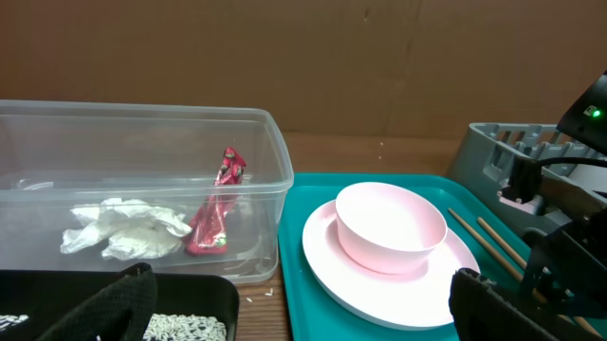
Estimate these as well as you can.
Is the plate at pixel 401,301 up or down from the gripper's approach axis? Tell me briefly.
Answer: Move the gripper down.
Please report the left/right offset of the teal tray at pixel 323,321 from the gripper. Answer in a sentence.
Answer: The arm's lateral step to align the jaws with the teal tray at pixel 323,321 is 0.017 m to the right.
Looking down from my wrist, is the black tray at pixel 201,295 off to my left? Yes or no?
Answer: Yes
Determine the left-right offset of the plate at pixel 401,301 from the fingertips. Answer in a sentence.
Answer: Seen from the wrist camera, the plate is offset from the fingertips by 0.092 m to the right.
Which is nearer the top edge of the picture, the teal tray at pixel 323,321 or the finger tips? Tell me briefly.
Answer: The finger tips are nearer the top of the picture than the teal tray at pixel 323,321.
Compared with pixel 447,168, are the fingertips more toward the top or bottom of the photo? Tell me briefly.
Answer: The fingertips are closer to the bottom edge than pixel 447,168.
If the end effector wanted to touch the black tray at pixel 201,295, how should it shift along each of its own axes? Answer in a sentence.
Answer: Move 0.082 m to the left, 0.125 m down and 0.106 m forward.
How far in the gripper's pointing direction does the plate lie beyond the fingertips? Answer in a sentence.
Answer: The forward offset of the plate from the gripper's fingertips along the approach axis is 0.134 m.
